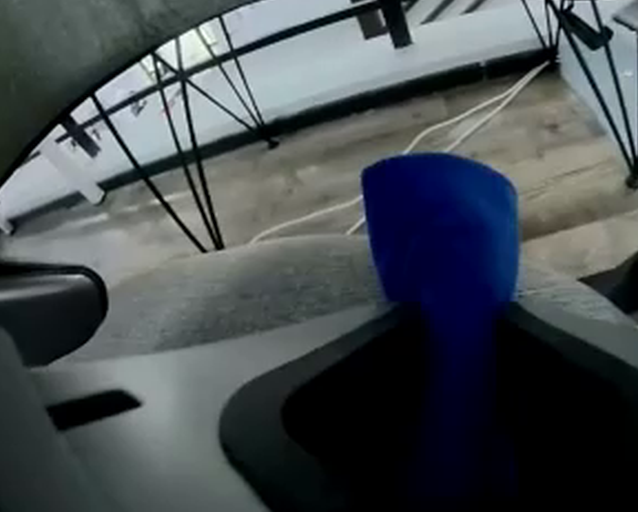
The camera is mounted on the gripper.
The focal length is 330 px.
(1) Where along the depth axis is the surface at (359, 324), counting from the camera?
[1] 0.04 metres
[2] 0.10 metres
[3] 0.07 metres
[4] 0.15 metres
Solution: 2
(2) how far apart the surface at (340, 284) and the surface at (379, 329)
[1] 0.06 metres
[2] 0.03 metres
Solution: 1
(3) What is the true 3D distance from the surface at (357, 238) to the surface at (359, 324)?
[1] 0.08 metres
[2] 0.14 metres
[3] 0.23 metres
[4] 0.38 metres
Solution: 1
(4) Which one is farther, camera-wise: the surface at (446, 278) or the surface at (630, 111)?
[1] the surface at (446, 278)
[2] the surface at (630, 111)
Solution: 2
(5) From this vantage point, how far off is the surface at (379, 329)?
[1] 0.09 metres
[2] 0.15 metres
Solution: 1
